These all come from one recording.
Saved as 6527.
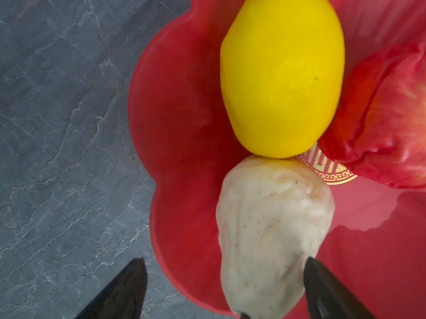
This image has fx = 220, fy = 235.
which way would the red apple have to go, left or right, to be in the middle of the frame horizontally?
Left.
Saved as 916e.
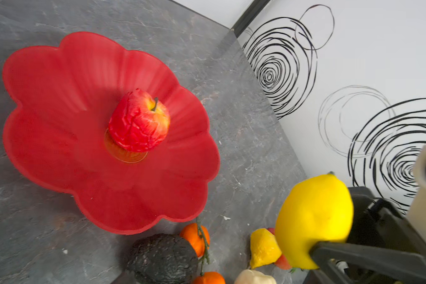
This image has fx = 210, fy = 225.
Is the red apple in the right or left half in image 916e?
Left.
